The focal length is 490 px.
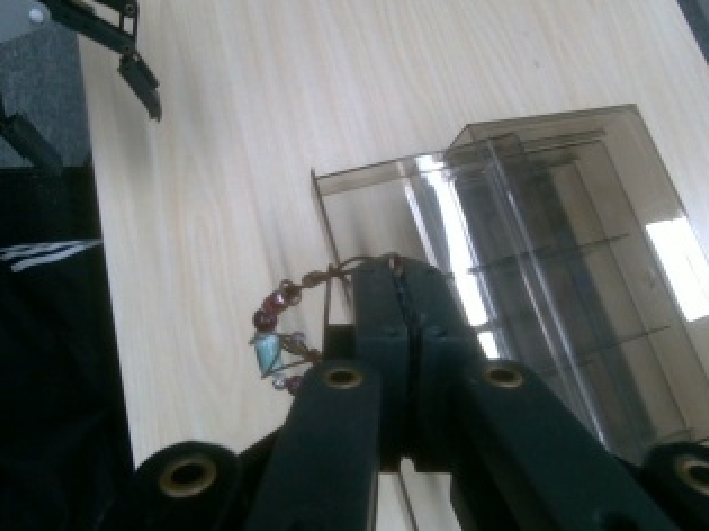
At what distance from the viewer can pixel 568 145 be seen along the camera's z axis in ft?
1.104

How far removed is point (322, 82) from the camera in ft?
1.319

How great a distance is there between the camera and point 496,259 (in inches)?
15.18

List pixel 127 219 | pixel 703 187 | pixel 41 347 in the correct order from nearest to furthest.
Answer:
pixel 127 219, pixel 41 347, pixel 703 187

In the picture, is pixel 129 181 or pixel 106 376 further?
pixel 106 376

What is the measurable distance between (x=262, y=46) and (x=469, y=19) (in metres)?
0.195

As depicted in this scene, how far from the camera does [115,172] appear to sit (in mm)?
347

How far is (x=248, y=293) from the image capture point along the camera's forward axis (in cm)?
34.3

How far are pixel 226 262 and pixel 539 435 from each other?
30.8cm

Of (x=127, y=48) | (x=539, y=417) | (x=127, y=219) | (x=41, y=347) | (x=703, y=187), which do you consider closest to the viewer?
(x=539, y=417)

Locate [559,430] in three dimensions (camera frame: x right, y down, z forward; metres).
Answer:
(0.026, 0.021, 0.062)

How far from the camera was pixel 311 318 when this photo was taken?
0.347 meters

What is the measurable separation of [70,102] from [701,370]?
1115mm

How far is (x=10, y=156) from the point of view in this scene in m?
0.904

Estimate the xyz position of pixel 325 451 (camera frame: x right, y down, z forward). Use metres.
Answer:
(-0.003, 0.022, 0.058)

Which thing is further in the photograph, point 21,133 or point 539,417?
point 21,133

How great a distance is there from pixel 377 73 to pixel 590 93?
0.677 ft

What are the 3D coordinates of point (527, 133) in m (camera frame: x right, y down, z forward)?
(0.108, -0.082, 0.306)

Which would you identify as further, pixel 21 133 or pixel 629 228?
pixel 629 228

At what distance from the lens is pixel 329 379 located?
74 millimetres

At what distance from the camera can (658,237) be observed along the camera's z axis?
336mm

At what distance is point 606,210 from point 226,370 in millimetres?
296

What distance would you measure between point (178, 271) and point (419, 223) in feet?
0.602
